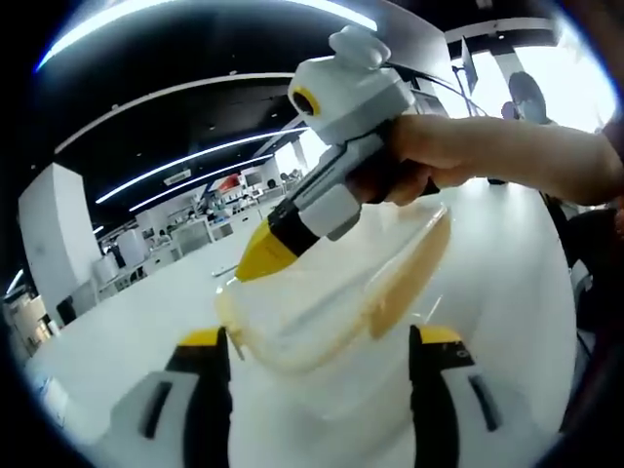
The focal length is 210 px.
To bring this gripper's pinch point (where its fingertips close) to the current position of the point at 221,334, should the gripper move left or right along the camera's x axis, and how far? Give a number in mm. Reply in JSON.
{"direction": "left", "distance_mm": 47}

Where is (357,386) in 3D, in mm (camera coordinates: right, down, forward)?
(29, 108, 113)

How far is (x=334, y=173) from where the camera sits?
0.380ft

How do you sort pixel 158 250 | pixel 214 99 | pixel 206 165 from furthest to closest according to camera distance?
pixel 206 165, pixel 214 99, pixel 158 250

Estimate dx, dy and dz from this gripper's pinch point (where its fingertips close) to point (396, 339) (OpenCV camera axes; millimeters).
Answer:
(68, 36, 18)

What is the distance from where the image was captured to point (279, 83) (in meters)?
3.010

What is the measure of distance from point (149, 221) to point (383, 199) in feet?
21.818

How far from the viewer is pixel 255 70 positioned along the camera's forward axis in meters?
2.389

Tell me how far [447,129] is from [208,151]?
561.7cm

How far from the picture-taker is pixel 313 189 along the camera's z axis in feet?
0.389

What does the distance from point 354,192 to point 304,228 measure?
36mm

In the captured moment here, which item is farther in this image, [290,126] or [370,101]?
[290,126]

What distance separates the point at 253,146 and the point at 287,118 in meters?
1.333

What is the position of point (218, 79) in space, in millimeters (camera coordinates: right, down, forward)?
(-1371, -2173, 2055)

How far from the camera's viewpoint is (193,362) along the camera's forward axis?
6.2 cm

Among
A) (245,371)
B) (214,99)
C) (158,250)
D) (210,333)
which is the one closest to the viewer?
(210,333)

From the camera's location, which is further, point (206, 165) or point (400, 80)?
point (206, 165)

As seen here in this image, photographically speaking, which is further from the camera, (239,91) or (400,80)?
(239,91)

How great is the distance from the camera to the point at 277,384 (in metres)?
0.132

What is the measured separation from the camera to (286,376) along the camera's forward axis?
0.139 meters

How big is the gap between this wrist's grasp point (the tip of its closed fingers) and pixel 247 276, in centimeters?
5.1

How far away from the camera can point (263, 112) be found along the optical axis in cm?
400.1

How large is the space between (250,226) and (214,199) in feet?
15.515

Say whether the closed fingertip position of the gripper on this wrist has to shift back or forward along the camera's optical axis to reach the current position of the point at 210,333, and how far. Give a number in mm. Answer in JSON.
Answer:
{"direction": "back", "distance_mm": 36}

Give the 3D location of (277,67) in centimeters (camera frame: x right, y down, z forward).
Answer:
(-63.1, -271.1, 252.0)

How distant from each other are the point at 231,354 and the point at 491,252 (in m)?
0.327

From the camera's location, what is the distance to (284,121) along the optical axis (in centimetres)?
496.7
